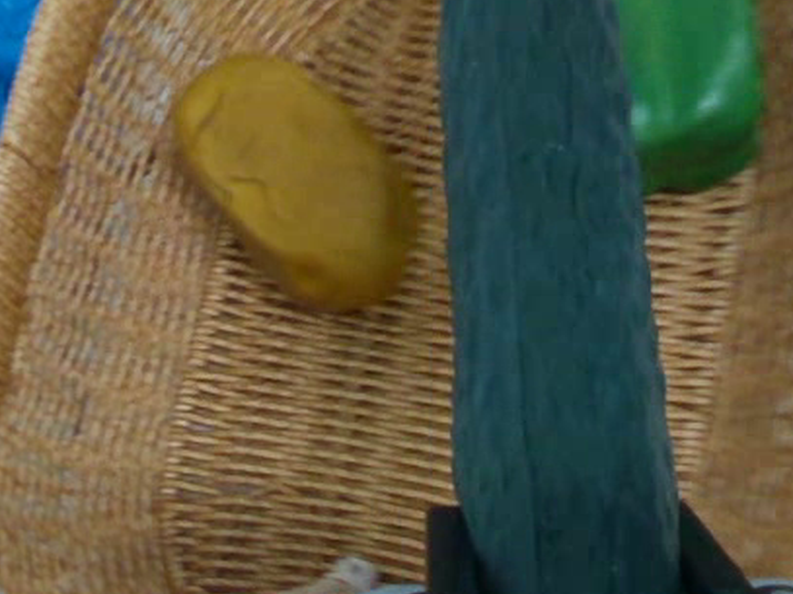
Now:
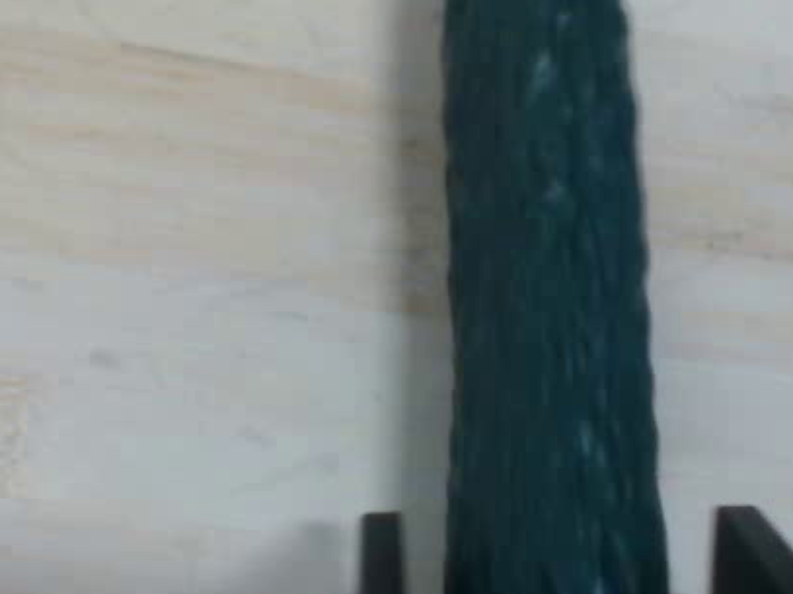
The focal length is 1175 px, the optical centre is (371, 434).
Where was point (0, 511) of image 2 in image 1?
out of view
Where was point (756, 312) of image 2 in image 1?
out of view
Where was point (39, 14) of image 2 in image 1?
out of view
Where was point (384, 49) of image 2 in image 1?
out of view
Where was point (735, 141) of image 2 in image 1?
out of view
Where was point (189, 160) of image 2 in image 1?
out of view
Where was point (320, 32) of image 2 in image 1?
out of view
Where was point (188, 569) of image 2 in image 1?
out of view
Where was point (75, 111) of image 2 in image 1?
out of view
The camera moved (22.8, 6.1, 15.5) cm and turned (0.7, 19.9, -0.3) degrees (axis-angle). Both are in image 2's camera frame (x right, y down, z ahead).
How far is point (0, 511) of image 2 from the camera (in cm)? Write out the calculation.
Match in image 1: out of view, so can't triangulate
Depth by eye ≈ 21.1 cm
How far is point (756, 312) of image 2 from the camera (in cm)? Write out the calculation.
Match in image 1: out of view, so can't triangulate
Depth by eye ≈ 23.4 cm
